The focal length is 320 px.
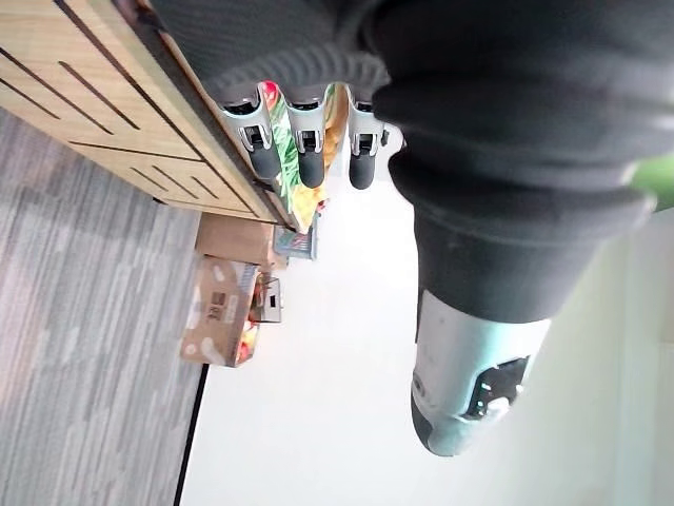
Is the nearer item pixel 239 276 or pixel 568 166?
pixel 568 166

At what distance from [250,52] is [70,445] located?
1349 millimetres

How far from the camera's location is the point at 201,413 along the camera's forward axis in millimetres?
1773

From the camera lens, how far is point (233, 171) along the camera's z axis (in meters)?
0.708

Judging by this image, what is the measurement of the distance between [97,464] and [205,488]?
0.825 m

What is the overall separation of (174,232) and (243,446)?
4.002ft

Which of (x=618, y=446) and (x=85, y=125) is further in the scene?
(x=618, y=446)

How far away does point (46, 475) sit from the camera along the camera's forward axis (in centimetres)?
89.8

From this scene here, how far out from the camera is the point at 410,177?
69mm

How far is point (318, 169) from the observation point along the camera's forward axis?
0.570ft

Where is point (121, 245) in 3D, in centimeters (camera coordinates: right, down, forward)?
(-73.3, -5.8, 104.8)

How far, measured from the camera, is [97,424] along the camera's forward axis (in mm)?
1074

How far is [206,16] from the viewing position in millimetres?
74

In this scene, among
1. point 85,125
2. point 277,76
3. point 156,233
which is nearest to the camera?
point 277,76

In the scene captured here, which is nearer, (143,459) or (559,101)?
(559,101)

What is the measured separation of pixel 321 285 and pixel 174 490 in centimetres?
135.6

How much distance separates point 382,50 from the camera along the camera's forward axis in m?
0.061

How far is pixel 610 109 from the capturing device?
0.048 meters

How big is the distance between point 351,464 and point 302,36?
6.683 feet

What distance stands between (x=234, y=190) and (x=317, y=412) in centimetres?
139.0

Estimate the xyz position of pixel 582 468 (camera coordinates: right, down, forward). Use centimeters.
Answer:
(132.4, 114.9, 178.2)

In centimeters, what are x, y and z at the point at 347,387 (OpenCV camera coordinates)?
(0.5, 70.0, 180.2)

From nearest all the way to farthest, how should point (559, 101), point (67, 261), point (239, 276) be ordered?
point (559, 101), point (67, 261), point (239, 276)
